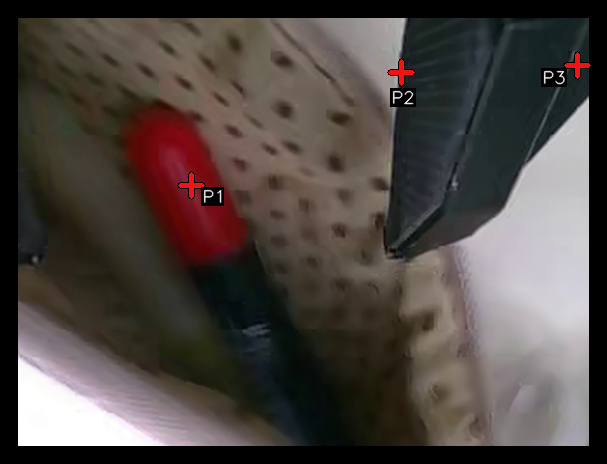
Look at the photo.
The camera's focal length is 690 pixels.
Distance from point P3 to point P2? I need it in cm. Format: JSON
{"estimate_cm": 2.7}

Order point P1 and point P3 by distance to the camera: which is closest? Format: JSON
{"estimate": "point P3"}

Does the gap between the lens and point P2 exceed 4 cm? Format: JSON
{"estimate": true}

